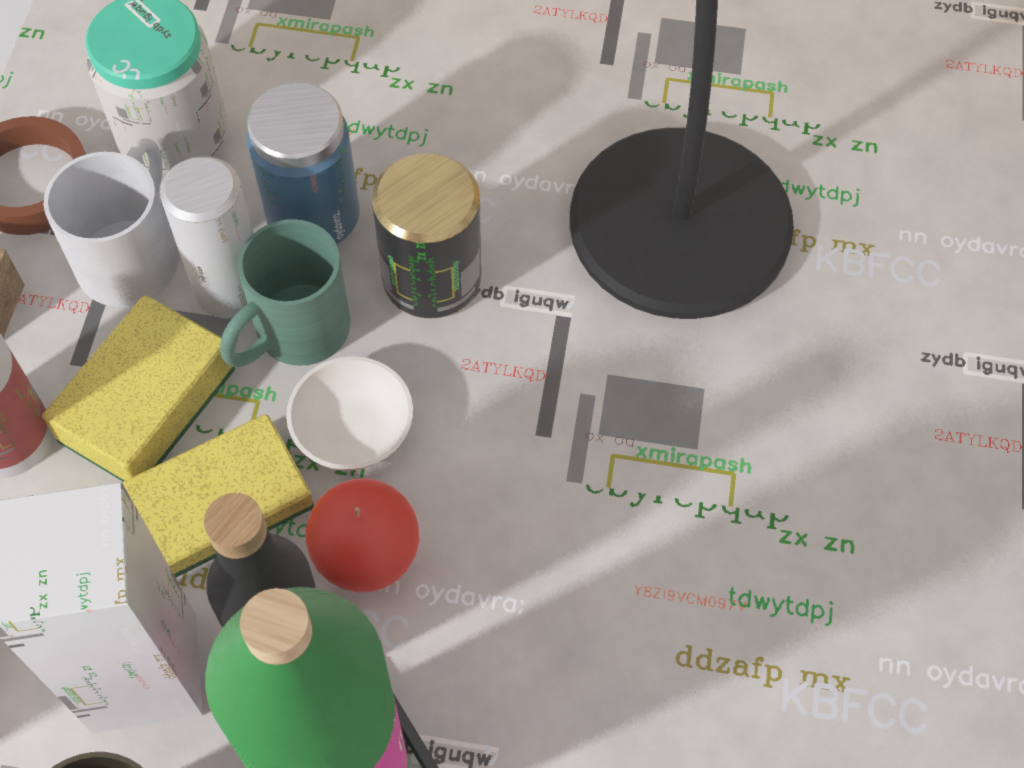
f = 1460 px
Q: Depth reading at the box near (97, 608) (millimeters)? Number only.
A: 746
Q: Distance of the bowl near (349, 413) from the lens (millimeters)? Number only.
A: 1035
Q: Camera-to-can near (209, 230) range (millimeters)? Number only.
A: 969
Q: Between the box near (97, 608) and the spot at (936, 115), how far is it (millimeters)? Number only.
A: 770
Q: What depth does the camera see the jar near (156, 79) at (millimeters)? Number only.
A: 1038
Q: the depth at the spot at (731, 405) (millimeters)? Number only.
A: 1046
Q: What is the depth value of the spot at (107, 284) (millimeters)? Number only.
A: 1051
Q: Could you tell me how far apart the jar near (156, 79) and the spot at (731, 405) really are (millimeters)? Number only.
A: 471
